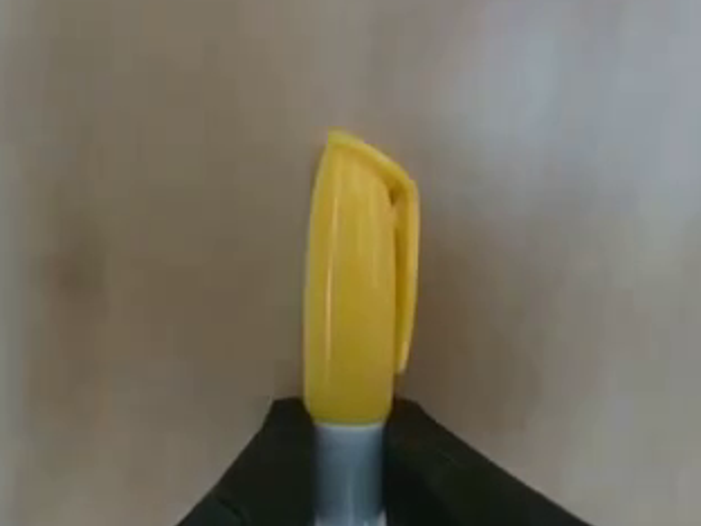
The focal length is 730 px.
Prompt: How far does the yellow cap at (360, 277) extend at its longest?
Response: 0.038 meters

